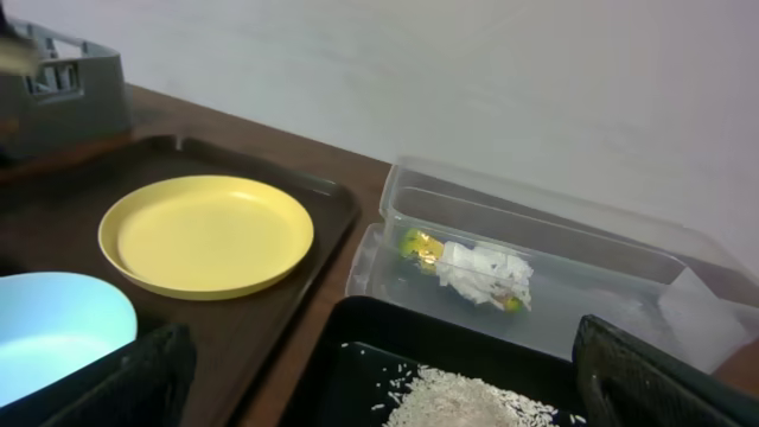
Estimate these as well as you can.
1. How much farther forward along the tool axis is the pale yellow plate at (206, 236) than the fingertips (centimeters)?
~26 cm.
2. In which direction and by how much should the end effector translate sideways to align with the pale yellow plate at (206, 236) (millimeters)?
Left by 165 mm.
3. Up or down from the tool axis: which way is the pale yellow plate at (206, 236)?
Down.
